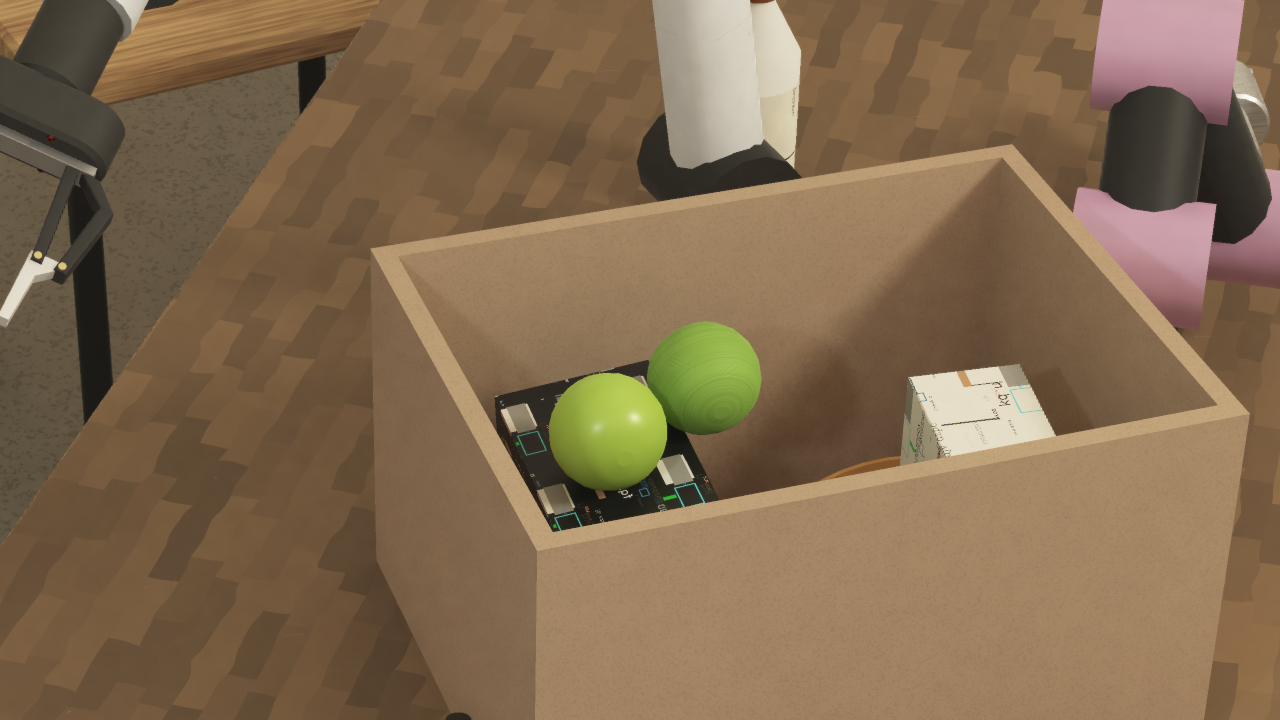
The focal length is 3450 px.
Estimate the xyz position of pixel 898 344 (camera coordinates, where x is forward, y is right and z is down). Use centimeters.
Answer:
(210.9, 15.8, -0.9)

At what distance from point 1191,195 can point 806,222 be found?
23.3 cm

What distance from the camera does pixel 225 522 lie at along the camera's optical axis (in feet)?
6.90

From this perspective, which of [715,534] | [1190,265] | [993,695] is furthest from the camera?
[1190,265]

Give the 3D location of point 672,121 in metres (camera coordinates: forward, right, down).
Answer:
(2.107, 0.020, -0.146)

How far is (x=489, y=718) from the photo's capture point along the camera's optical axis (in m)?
1.87

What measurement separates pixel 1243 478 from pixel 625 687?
21.69 inches

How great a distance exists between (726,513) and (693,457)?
17.6 centimetres

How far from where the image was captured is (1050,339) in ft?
6.68

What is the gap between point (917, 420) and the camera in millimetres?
1948

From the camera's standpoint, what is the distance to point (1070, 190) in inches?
96.91

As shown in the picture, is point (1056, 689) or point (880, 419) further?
point (880, 419)

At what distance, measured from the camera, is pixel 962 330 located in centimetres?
212.1

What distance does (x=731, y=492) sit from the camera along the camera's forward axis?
2.13 metres

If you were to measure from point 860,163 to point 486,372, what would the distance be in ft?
1.82

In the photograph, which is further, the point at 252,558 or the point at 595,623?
the point at 252,558

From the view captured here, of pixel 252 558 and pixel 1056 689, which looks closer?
pixel 1056 689

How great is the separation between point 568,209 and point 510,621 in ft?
2.21

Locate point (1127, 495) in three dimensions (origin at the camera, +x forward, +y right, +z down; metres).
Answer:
(1.840, 0.260, 0.072)

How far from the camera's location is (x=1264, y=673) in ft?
6.58

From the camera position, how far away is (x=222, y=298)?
7.589 ft

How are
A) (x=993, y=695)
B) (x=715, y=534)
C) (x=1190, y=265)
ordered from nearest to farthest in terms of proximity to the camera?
(x=715, y=534)
(x=993, y=695)
(x=1190, y=265)

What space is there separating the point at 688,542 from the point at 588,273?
0.29 m
